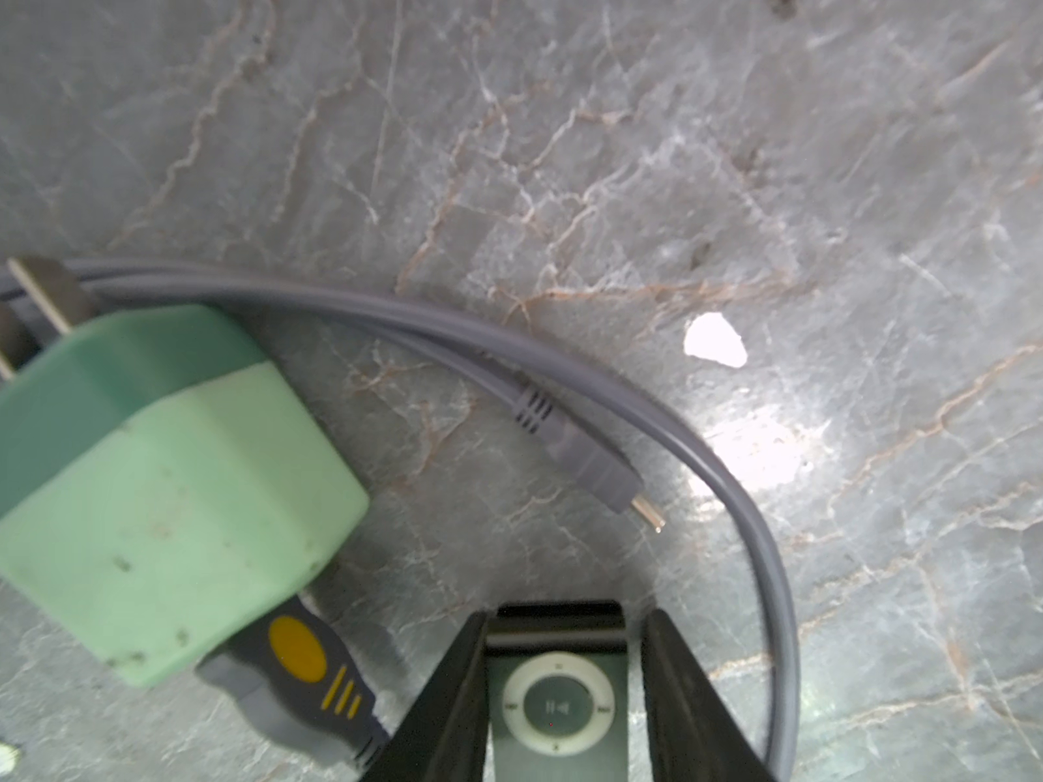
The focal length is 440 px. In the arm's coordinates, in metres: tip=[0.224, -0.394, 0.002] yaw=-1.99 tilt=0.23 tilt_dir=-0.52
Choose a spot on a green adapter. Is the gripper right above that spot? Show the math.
Green adapter: pixel (88, 465)
Spot straight below the gripper: (562, 633)
Gap right in the image ≈ -0.063 m
Gap up in the image ≈ 0.048 m
Image right, in the arm's axes = (cos(yaw), sin(yaw)) = (cos(-1.99), sin(-1.99)) = (-0.407, -0.913)
Image up, in the arm's axes = (-sin(yaw), cos(yaw)) = (0.913, -0.407)
Move = gap right × image right + gap up × image up = -0.063 × (-0.407, -0.913) + 0.048 × (0.913, -0.407) = (0.069, 0.038) m
New position = tip + move = (0.224, -0.394) + (0.069, 0.038) = (0.293, -0.356) m
Length of the move = √(0.069² + 0.038²) = 0.079 m
Lined up (within 0.02 m)? 0.079 ≥ 0.02, so no
